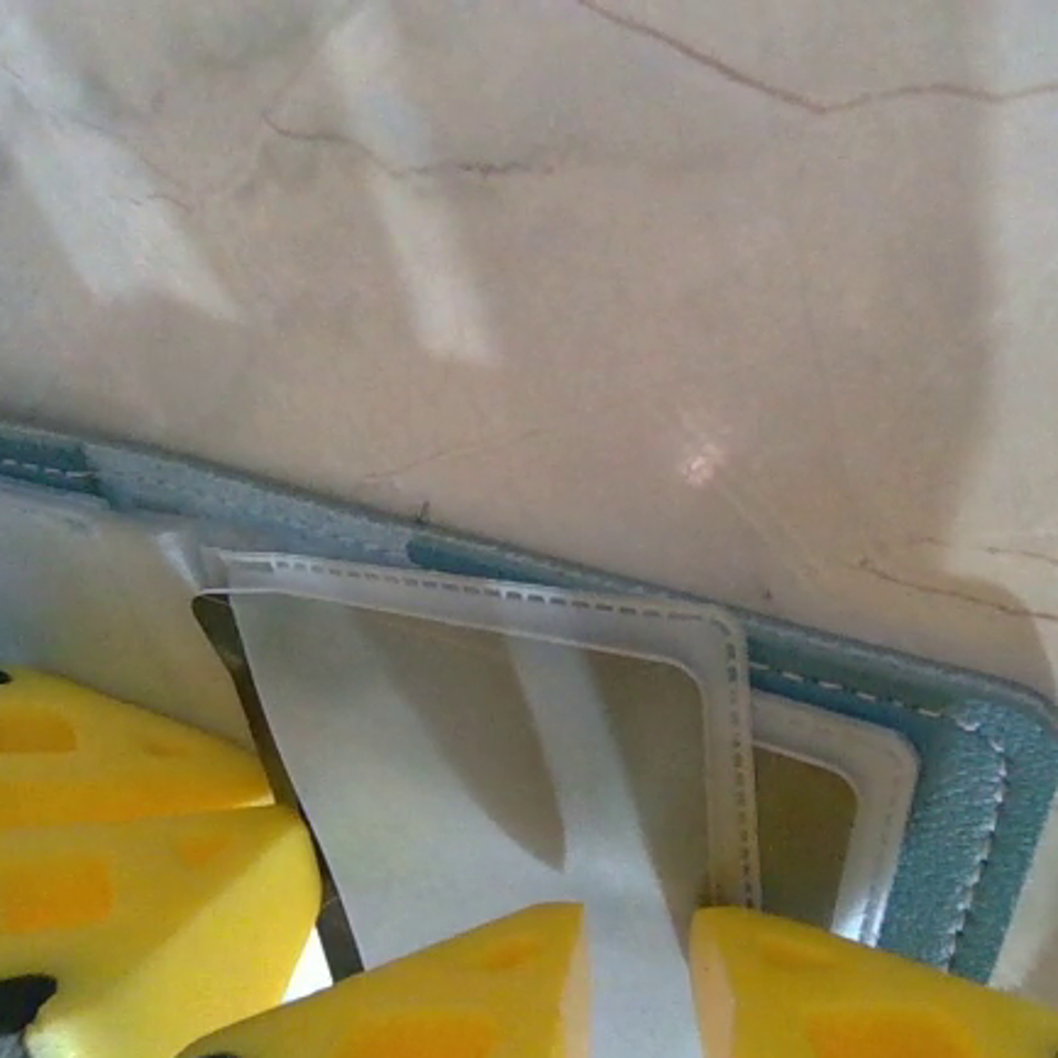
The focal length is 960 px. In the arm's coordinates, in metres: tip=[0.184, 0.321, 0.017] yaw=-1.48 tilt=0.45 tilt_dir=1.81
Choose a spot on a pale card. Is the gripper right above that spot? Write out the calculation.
Pale card: pixel (448, 783)
Where the gripper would land: (658, 930)
Offset right in the picture ~ -0.022 m
Offset up in the picture ~ 0.012 m
Picture right, in the arm's axes = (cos(yaw), sin(yaw)) = (cos(-1.48), sin(-1.48)) = (0.091, -0.996)
Picture up, in the arm's axes = (-sin(yaw), cos(yaw)) = (0.996, 0.091)
Move = offset right * picture right + offset up * picture up = -0.022 * (0.091, -0.996) + 0.012 * (0.996, 0.091) = (0.010, 0.023) m
Goal = tip + move = (0.184, 0.321) + (0.010, 0.023) = (0.194, 0.344) m
Length of the move = sqrt(0.010**2 + 0.023**2) = 0.025 m
Lined up (within 0.02 m)? 0.025 >= 0.02, so no
